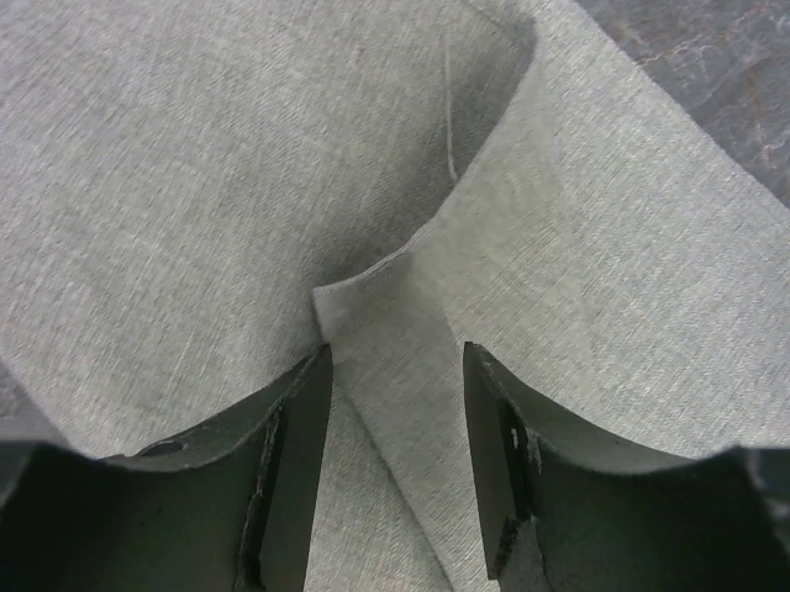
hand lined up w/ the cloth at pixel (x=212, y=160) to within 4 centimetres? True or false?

false

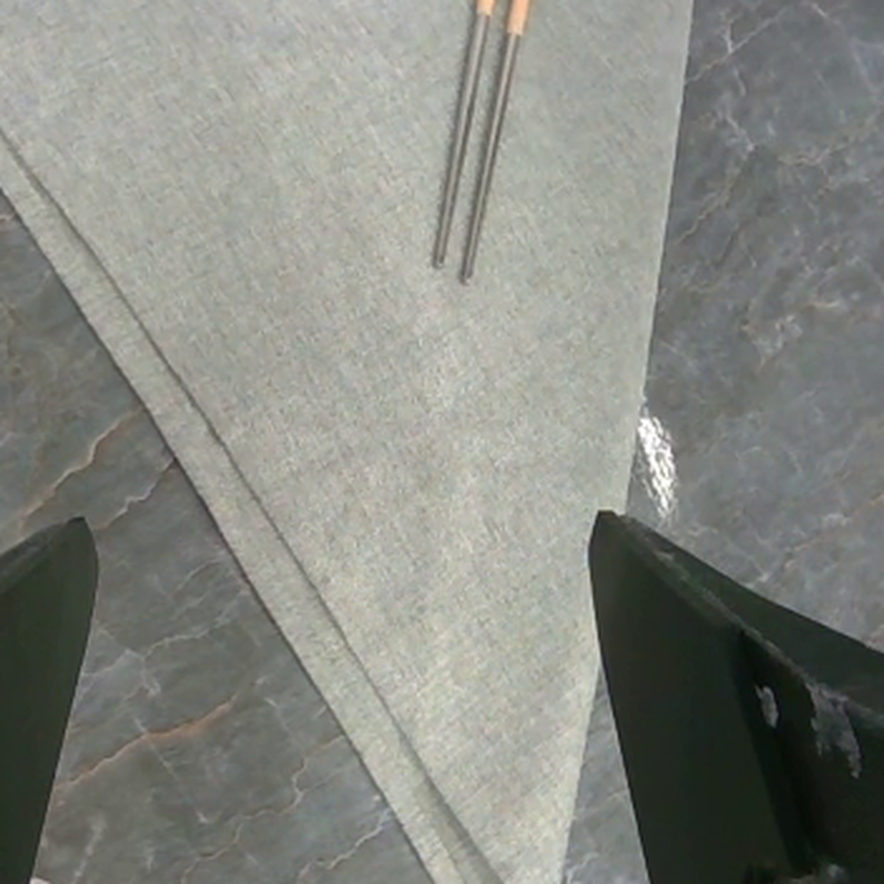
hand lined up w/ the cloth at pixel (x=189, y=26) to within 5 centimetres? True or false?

false

